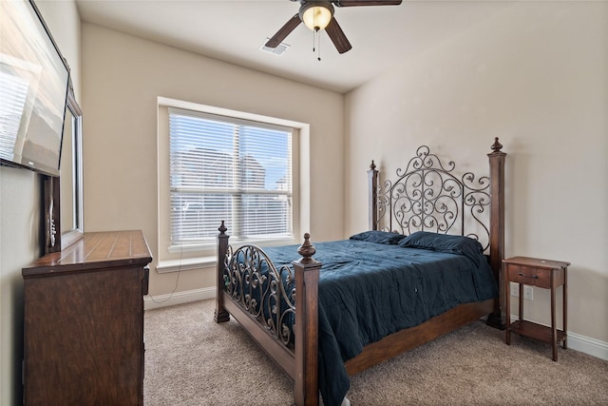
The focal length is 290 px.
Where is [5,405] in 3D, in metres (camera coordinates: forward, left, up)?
(0.98, 1.02, -0.69)

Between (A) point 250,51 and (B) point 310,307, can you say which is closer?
(B) point 310,307

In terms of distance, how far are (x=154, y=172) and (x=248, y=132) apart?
1.40 m

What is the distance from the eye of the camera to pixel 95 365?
1109mm

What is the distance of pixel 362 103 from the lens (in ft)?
14.1

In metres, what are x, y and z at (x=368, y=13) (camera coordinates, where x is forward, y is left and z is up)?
(2.64, -0.59, 1.73)

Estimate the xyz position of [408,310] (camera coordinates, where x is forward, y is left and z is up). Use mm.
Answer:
(1923, -693, -715)

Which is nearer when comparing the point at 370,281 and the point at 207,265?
the point at 370,281

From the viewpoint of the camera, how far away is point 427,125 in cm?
336

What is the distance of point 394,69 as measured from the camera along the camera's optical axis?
377 centimetres

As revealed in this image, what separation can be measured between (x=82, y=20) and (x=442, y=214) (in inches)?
163

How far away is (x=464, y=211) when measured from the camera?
2996 millimetres

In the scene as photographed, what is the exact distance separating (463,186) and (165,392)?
10.1ft

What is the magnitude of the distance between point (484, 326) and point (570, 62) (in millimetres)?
2290

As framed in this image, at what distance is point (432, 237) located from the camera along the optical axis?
9.31 ft

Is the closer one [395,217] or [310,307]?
[310,307]

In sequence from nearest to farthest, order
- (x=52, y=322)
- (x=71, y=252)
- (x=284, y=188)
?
(x=52, y=322), (x=71, y=252), (x=284, y=188)

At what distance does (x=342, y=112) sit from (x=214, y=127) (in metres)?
2.05

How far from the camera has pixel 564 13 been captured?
7.53 feet

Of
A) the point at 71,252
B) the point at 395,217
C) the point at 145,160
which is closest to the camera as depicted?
the point at 71,252

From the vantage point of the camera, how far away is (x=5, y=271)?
1.00 metres

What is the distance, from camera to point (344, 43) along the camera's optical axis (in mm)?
2373

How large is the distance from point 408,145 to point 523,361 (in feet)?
7.98
